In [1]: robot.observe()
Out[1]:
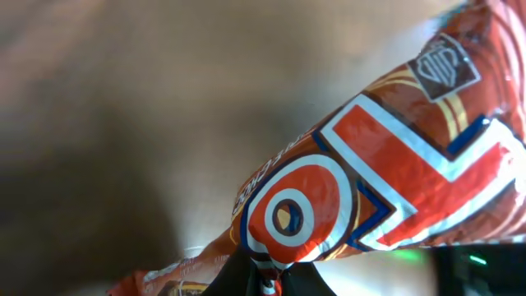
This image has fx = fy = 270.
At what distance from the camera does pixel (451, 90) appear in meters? Roughly 0.066 m.
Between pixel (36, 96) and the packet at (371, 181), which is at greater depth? Pixel (36, 96).
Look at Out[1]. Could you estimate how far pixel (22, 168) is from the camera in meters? Roughly 0.099 m.
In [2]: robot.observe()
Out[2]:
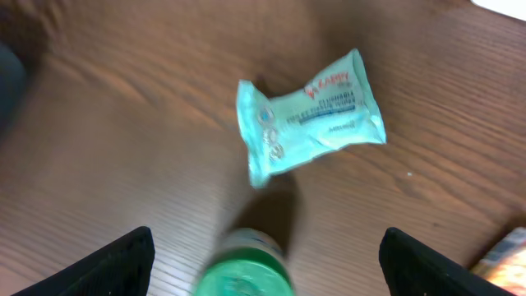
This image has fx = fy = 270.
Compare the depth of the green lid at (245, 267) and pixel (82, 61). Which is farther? Pixel (82, 61).
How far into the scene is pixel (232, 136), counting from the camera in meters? Roughly 0.244 m.
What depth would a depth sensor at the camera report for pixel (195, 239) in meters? Roughly 0.236 m.
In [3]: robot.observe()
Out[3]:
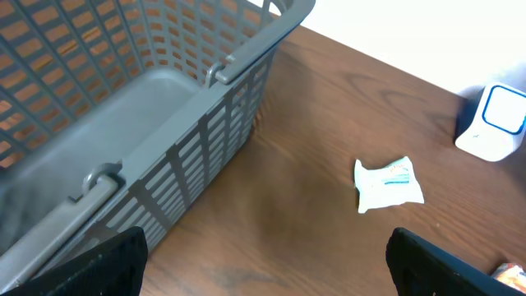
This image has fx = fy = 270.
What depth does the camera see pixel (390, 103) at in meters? Roughly 0.564 m.
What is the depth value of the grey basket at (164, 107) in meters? Roughly 0.472 m.
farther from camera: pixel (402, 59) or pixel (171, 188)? Pixel (402, 59).
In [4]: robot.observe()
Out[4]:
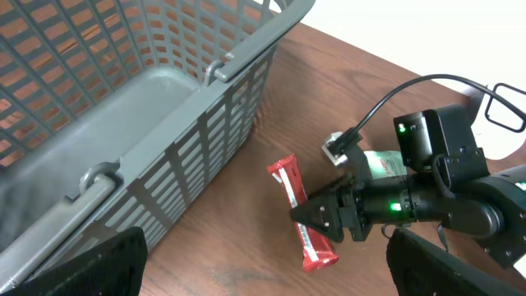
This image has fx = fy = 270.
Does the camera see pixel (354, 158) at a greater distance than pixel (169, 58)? No.
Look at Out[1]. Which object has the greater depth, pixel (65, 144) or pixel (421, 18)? Pixel (421, 18).
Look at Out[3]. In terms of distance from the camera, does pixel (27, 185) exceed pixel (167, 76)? No.
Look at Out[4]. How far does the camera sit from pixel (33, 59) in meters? Roughly 0.324 m.
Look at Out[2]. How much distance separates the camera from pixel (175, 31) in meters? Roughly 0.249 m.
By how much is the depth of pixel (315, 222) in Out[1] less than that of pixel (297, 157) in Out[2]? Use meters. 0.154 m.
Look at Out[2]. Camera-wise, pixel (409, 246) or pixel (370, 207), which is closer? Pixel (409, 246).
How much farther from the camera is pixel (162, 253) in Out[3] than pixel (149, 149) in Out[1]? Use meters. 0.248 m.
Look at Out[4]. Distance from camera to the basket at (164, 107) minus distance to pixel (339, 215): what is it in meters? Roughly 0.145 m.
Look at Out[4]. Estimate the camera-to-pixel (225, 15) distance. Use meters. Roughly 0.371 m.
